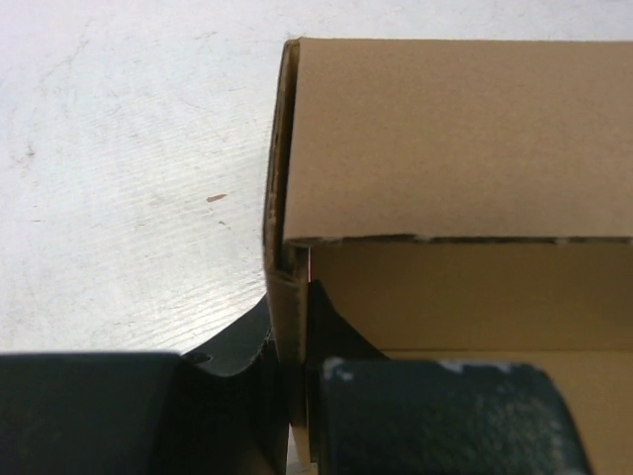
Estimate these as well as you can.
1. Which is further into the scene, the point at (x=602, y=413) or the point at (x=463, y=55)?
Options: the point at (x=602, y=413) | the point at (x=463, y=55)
the point at (x=602, y=413)
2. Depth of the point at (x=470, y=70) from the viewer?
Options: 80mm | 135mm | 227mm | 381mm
80mm
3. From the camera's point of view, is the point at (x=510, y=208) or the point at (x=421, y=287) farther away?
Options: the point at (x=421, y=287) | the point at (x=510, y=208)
the point at (x=421, y=287)
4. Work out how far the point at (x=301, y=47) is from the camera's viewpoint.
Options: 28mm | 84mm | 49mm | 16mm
84mm
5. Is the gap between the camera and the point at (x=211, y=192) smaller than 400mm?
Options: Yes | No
Yes
